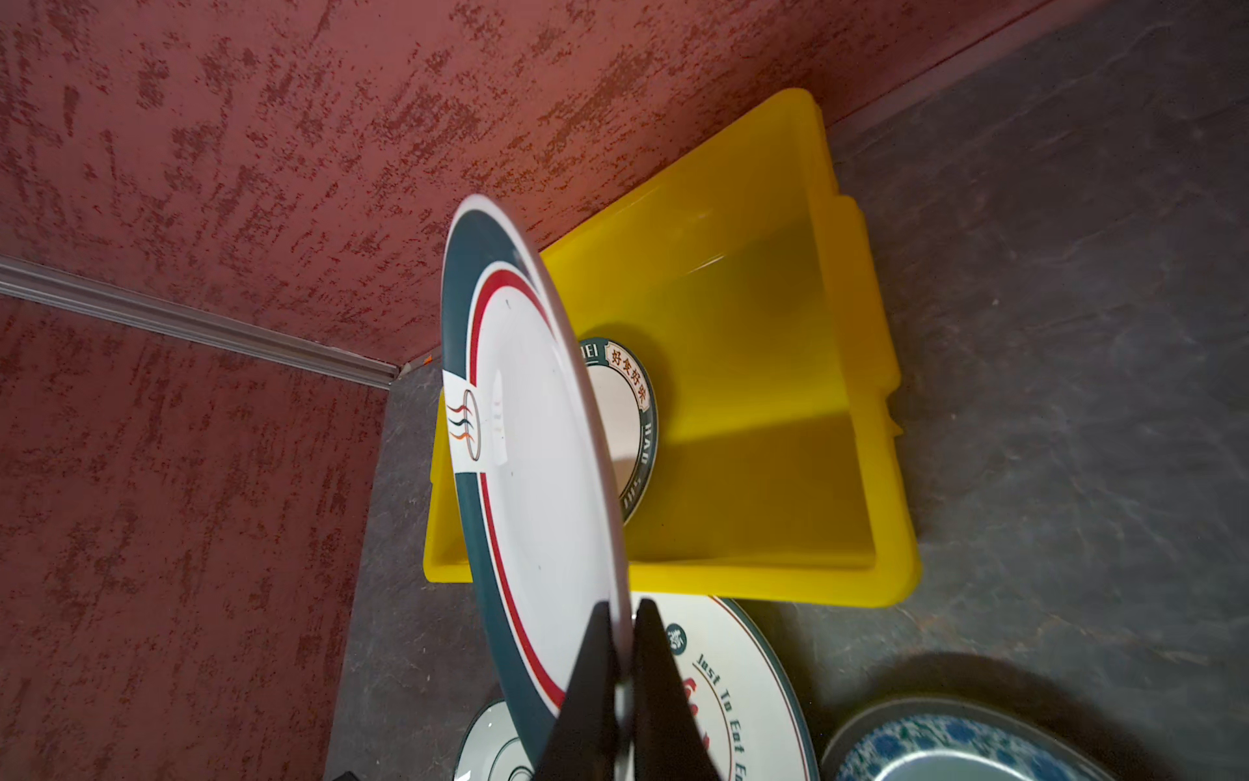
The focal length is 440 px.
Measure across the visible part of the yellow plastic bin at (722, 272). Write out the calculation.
Real size ≈ 24.3 cm
Edge pixels: (681, 159), (801, 601)
Apparent size = √((801 - 681)² + (601 - 159)²) = 458 px
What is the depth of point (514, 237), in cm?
10.9
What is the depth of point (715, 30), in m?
0.282
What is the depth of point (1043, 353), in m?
0.222
